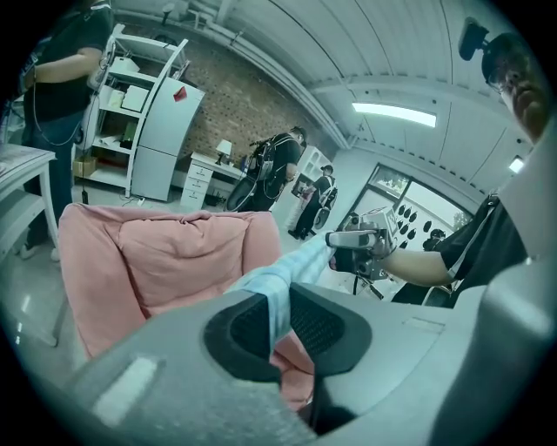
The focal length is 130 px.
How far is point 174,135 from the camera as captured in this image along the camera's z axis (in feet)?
3.70

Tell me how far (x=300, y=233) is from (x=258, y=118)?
2.46 metres

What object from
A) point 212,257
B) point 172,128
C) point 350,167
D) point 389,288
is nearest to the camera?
point 212,257

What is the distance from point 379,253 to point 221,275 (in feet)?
1.47

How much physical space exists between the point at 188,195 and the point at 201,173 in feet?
1.24

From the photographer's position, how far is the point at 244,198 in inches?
56.27

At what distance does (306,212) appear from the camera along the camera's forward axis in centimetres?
275.6

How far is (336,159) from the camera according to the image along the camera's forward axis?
3.51 metres

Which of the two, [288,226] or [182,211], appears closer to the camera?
[182,211]

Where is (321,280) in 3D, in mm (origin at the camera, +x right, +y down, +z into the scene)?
(616, 952, 1851)

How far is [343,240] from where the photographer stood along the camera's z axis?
0.21 metres

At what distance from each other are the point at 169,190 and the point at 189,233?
1792 mm

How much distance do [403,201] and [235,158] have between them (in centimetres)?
366.2

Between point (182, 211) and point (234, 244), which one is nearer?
point (234, 244)

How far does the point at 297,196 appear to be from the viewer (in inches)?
111.30

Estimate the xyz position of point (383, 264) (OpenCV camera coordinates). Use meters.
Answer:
(0.229, 0.105, 0.242)

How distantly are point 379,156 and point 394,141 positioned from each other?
2.182 ft

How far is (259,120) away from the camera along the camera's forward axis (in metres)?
2.05

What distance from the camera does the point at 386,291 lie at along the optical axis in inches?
78.67

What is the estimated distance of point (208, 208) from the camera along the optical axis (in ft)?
6.59

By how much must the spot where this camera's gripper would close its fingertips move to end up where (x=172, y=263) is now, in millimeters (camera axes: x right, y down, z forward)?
(-260, 53, 136)

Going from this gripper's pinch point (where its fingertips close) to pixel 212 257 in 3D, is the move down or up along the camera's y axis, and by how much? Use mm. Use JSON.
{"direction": "down", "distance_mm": 60}

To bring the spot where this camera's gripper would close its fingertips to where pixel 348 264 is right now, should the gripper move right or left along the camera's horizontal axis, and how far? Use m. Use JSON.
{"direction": "right", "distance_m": 0.138}

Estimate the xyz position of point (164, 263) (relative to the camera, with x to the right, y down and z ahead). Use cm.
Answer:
(-26.0, 10.2, 22.7)

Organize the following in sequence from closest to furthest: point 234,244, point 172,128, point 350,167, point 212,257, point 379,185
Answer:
1. point 212,257
2. point 234,244
3. point 172,128
4. point 379,185
5. point 350,167

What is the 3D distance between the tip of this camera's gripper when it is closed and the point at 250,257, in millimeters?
394

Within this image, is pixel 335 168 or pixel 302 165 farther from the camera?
pixel 335 168
